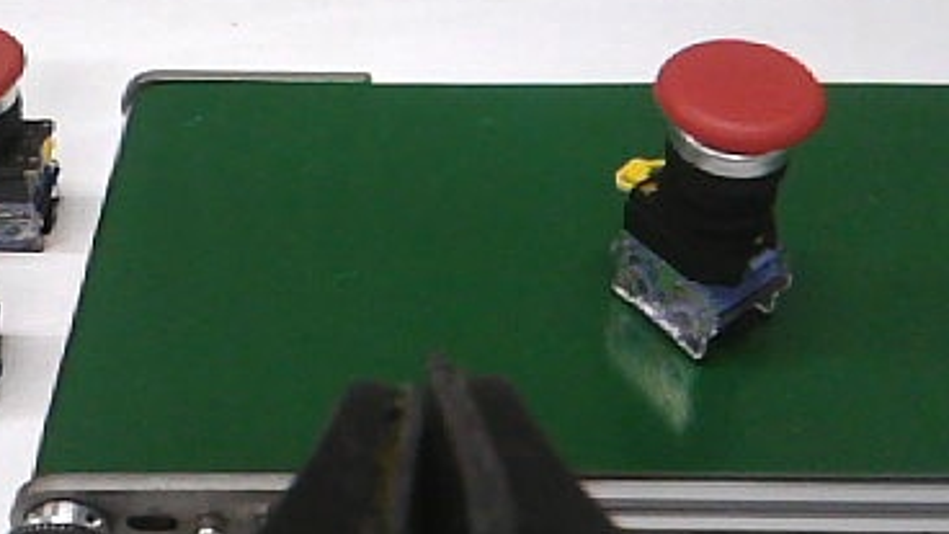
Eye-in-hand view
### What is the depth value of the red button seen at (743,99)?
0.295 m

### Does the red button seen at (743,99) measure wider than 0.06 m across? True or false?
false

